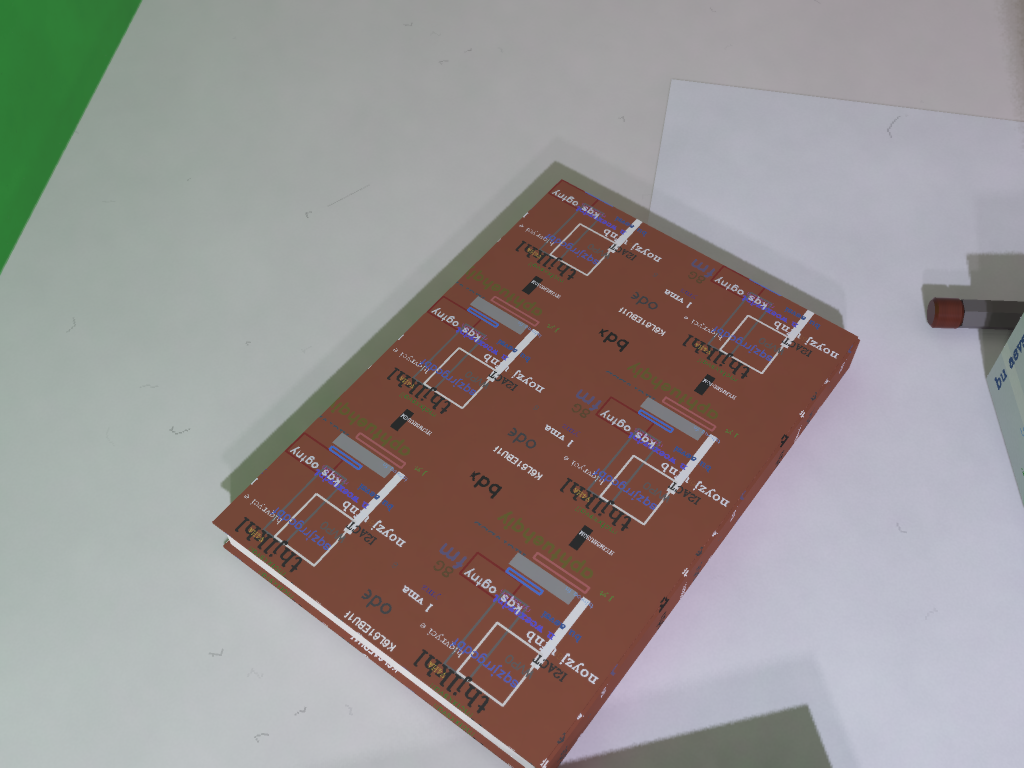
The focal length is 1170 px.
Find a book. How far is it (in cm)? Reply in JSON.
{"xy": [540, 469], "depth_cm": 35.7}
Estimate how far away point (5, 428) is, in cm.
38.7
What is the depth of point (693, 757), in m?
0.32
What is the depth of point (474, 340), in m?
0.39
